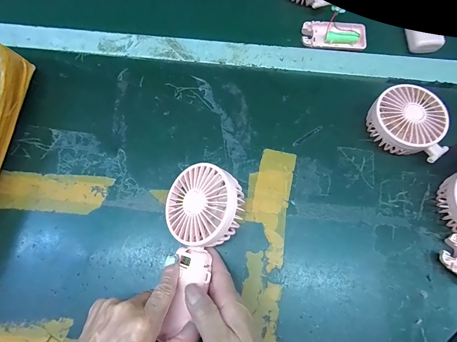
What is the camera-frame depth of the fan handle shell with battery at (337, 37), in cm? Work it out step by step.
Edge pixels: (301, 33), (366, 38)
True size parallel to the image plane ≈ 9.9 cm
Size in pixels = √((366 - 301)² + (38 - 33)²) = 65 px
Focal length ≈ 270 px
Depth = focal length · true size / size in pixels = 270 · 9.9 / 65 = 41.1 cm
